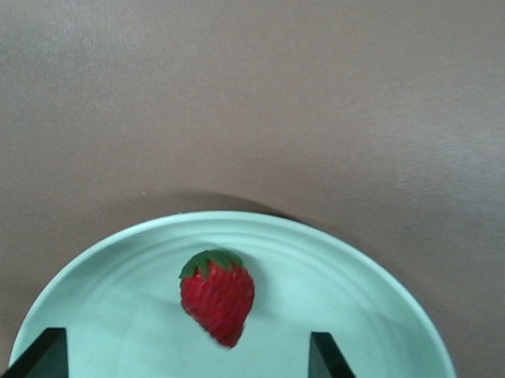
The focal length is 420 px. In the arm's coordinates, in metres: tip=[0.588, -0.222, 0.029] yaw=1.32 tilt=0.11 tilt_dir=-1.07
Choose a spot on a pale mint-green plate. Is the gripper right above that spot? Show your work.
Pale mint-green plate: at (143, 362)
Spot straight below the gripper: (198, 320)
Offset right in the picture ~ -0.027 m
Offset up in the picture ~ -0.022 m
Picture right, in the arm's axes = (cos(yaw), sin(yaw)) = (cos(1.32), sin(1.32)) = (0.248, 0.969)
Picture up, in the arm's axes = (-sin(yaw), cos(yaw)) = (-0.969, 0.248)
Move = offset right * picture right + offset up * picture up = -0.027 * (0.248, 0.969) + (-0.022) * (-0.969, 0.248) = (0.015, -0.032) m
Target = tip + move = (0.588, -0.222) + (0.015, -0.032) = (0.603, -0.254) m
Length of the move = sqrt(0.015**2 + (-0.032)**2) = 0.035 m
Lined up (within 0.02 m)? 0.035 >= 0.02, so no
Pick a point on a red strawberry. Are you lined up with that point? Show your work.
Red strawberry: at (217, 287)
Spot straight below the gripper: (198, 320)
Offset right in the picture ~ 0.011 m
Offset up in the picture ~ 0.025 m
Picture right, in the arm's axes = (cos(yaw), sin(yaw)) = (cos(1.32), sin(1.32)) = (0.248, 0.969)
Picture up, in the arm's axes = (-sin(yaw), cos(yaw)) = (-0.969, 0.248)
Move = offset right * picture right + offset up * picture up = 0.011 * (0.248, 0.969) + 0.025 * (-0.969, 0.248) = (-0.021, 0.017) m
Target = tip + move = (0.588, -0.222) + (-0.021, 0.017) = (0.567, -0.205) m
Length of the move = sqrt((-0.021)**2 + 0.017**2) = 0.027 m
Lined up (within 0.02 m)? 0.027 >= 0.02, so no
